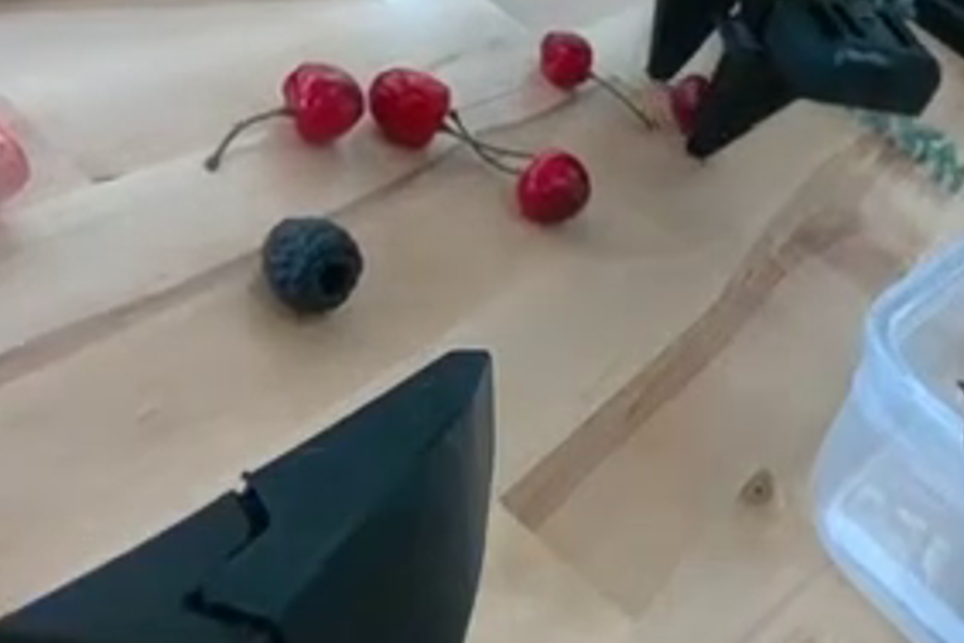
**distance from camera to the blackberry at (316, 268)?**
Roughly 27.6 centimeters from the viewpoint.

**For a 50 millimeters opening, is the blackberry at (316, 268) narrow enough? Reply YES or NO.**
YES

